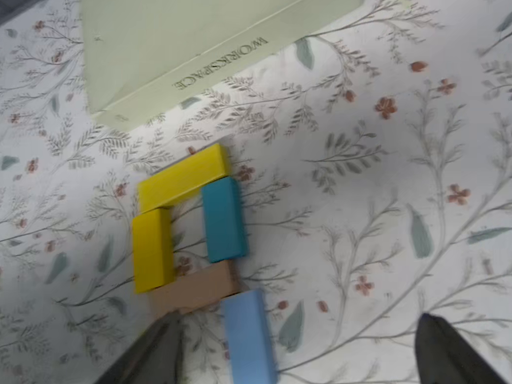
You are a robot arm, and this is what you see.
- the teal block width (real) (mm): 34
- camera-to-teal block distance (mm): 267
